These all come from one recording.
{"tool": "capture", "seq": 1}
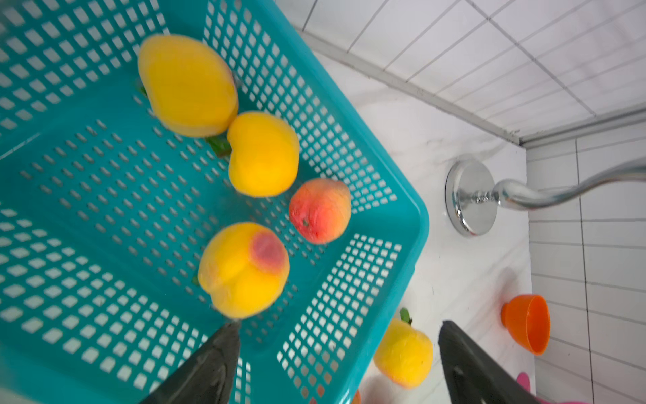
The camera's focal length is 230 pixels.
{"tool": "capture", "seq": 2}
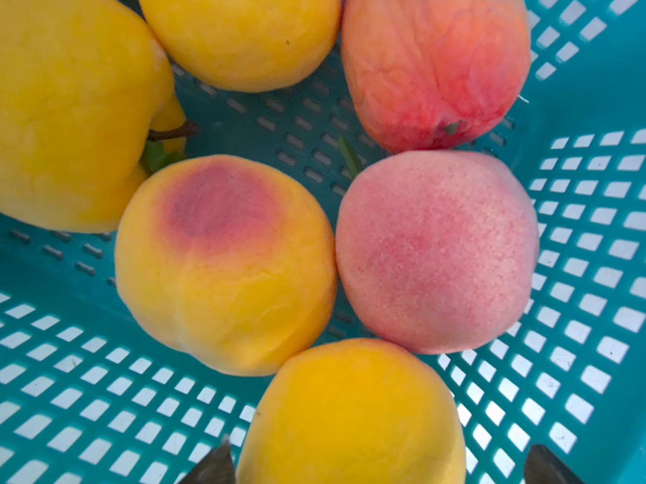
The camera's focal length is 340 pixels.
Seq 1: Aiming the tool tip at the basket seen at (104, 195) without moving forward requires 8.1 in to the left and 0.1 in up.
